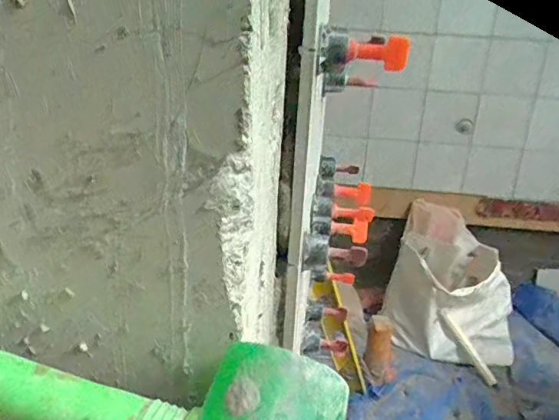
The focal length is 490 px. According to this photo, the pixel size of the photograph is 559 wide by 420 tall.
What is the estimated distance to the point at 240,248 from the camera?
0.228 metres

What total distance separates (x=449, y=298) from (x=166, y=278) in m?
1.200

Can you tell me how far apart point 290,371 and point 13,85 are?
168mm

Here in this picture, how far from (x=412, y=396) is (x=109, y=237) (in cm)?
117.4

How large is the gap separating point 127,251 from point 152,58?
8.9cm

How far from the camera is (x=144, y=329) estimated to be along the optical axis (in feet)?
0.799

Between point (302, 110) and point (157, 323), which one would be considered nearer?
point (157, 323)

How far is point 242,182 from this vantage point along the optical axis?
21.6 centimetres

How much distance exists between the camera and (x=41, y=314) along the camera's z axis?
0.250m

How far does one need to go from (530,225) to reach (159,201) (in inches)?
66.24

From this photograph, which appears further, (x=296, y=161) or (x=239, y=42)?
(x=296, y=161)

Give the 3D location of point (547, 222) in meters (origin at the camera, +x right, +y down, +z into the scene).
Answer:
(0.895, 0.042, 1.624)

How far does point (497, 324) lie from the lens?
4.610ft

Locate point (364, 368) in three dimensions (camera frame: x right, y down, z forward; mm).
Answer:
(218, 408, 1251)

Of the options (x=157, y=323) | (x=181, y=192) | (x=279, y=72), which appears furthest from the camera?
(x=279, y=72)

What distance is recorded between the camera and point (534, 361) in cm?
145.5

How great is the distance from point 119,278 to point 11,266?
2.24 inches

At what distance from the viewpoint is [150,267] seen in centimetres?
23.0

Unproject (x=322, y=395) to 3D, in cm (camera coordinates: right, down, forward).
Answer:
(1.7, 7.5, 19.8)

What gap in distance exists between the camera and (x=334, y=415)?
0.200 meters

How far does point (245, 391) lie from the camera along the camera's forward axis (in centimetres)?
19.3

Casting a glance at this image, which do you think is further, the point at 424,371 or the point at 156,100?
the point at 424,371

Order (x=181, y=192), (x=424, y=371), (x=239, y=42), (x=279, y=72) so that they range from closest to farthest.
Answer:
(x=239, y=42), (x=181, y=192), (x=279, y=72), (x=424, y=371)
